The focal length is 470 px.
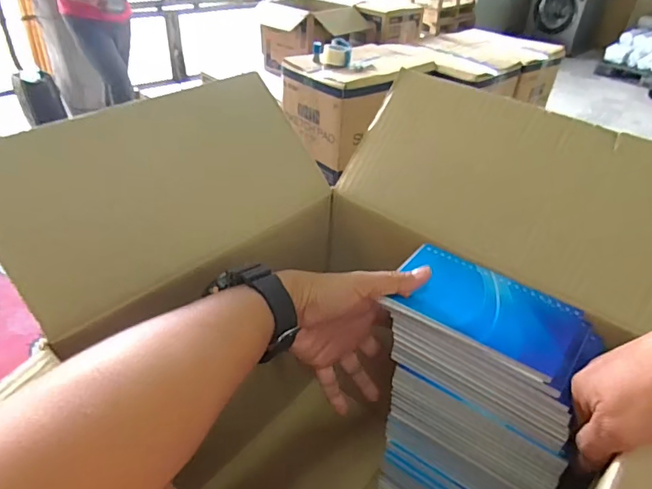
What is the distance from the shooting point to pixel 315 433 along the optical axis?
0.55 meters

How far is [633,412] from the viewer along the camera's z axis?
23.9 centimetres

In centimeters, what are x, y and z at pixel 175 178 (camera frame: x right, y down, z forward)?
(-13.7, -6.0, 42.4)

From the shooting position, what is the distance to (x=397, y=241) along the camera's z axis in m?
0.43

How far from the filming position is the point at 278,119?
0.46 m

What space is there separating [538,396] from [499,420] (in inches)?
1.68

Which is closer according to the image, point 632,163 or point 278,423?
point 632,163

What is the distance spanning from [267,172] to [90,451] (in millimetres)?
334

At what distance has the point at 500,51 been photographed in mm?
1835

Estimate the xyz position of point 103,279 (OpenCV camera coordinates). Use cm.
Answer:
(-17.6, 2.8, 37.0)

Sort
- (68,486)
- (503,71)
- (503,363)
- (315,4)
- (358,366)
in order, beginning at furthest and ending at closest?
(315,4), (503,71), (358,366), (503,363), (68,486)

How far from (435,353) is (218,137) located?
275 mm

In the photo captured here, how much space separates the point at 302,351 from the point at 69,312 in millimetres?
167

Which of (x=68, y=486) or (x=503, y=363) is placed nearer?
(x=68, y=486)

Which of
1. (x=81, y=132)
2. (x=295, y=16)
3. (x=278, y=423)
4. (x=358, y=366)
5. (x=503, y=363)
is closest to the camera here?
(x=503, y=363)

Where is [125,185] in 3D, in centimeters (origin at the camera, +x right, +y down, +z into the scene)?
(-16.8, -4.9, 39.1)

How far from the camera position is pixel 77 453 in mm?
163

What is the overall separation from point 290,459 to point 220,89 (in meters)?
0.41

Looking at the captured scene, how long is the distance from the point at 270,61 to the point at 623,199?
2040mm

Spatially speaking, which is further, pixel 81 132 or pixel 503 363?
pixel 81 132

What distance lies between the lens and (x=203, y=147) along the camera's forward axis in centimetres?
43.6

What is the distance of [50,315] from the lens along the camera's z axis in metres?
0.31

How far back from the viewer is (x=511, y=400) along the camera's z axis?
32.0 cm
